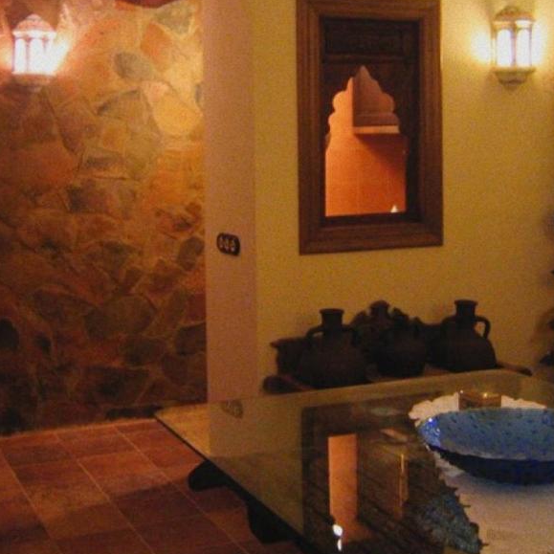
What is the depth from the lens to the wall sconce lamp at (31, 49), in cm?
479.7
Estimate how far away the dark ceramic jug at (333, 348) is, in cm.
380.3
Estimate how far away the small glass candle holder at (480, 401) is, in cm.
253.7
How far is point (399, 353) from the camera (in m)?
3.94
